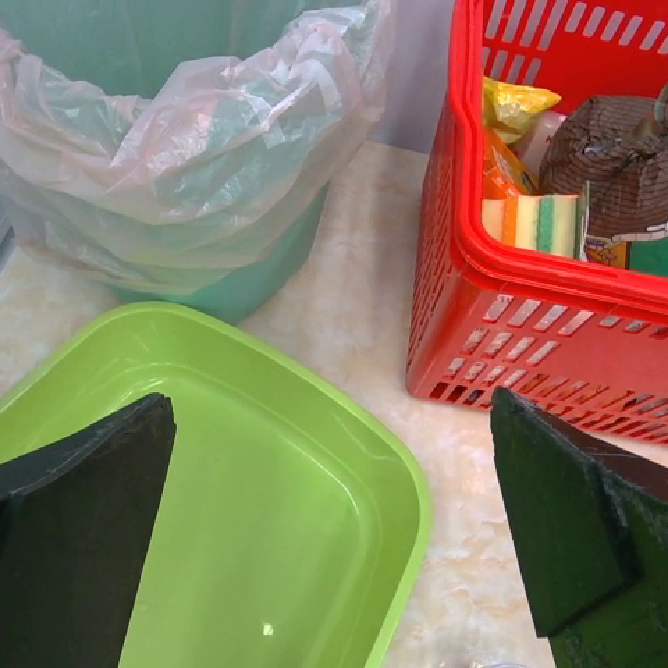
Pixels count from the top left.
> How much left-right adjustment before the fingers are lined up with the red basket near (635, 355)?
18.5 cm to the right
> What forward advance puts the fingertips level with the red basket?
12.1 cm
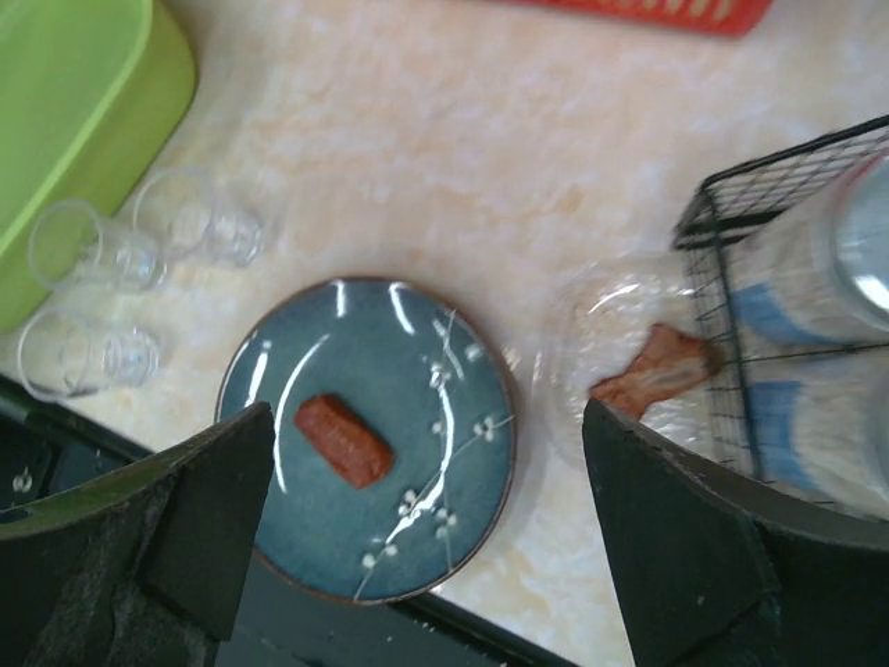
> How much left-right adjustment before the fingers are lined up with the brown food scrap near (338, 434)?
6.6 cm to the left
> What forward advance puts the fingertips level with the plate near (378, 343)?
15.7 cm
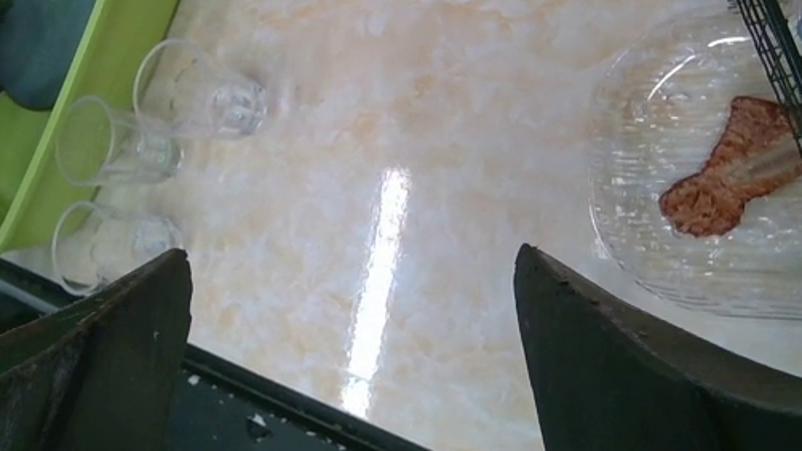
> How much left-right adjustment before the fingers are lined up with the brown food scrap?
17.9 cm to the right
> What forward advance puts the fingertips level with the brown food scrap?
10.6 cm
